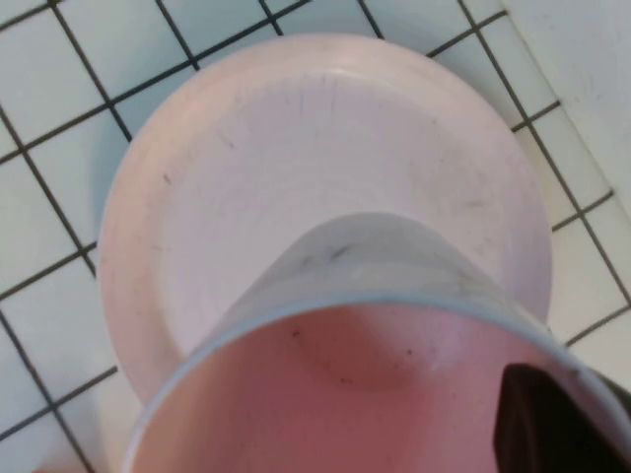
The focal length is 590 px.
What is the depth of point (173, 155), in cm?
28.4
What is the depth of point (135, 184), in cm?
27.7
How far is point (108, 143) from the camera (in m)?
0.283
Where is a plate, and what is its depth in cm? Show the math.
Pixel: (303, 132)
Endpoints: (100, 242), (524, 155)
Size in pixels = sqrt((524 - 100)**2 + (242 - 155)**2) = 433 px
Physical size ~ 21.0 cm
Depth = focal length * physical size / size in pixels = 590 * 21.0 / 433 = 28.6 cm
